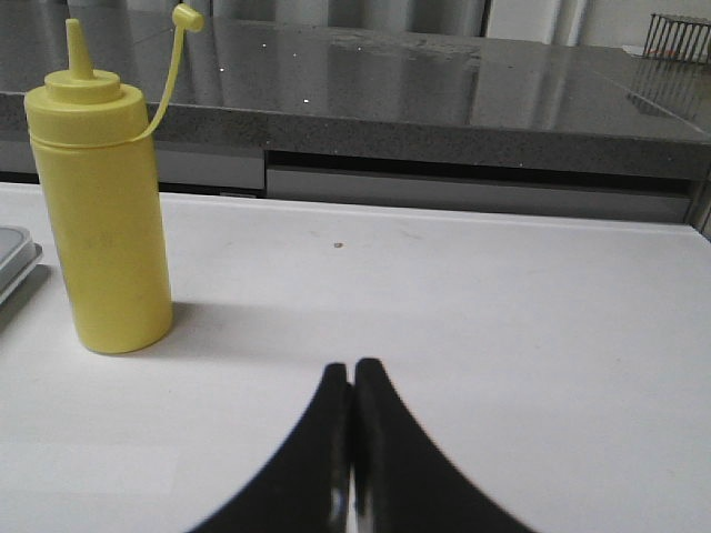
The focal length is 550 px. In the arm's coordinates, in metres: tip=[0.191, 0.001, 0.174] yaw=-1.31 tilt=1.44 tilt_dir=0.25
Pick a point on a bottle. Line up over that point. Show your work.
Bottle: at (87, 119)
Going straight down, the gripper lands: below the picture
Gap right in the picture ≈ -0.142 m
Gap up in the picture ≈ 0.197 m
Picture right, in the arm's axes = (cos(yaw), sin(yaw)) = (cos(-1.31), sin(-1.31)) = (0.258, -0.966)
Picture up, in the arm's axes = (-sin(yaw), cos(yaw)) = (0.966, 0.258)
Move = gap right × picture right + gap up × picture up = -0.142 × (0.258, -0.966) + 0.197 × (0.966, 0.258) = (0.154, 0.188) m
Goal = tip + move = (0.191, 0.001) + (0.154, 0.188) = (0.345, 0.189) m
Distance to move = √(0.154² + 0.188²) = 0.243 m
Lined up to begin with (within 0.02 m)? 0.243 ≥ 0.02, so no
